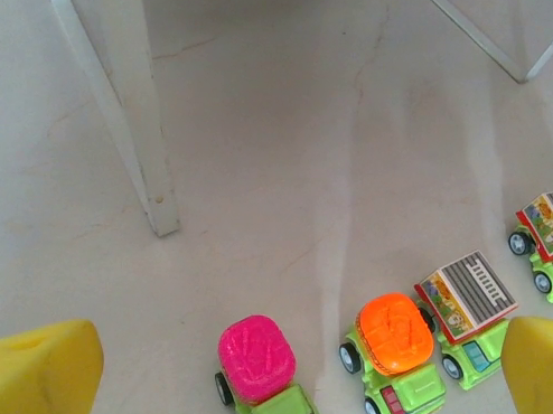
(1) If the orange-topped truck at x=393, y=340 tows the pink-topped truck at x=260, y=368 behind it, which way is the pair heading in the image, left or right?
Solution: right
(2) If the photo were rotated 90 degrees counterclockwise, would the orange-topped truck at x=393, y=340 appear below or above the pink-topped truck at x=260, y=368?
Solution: above
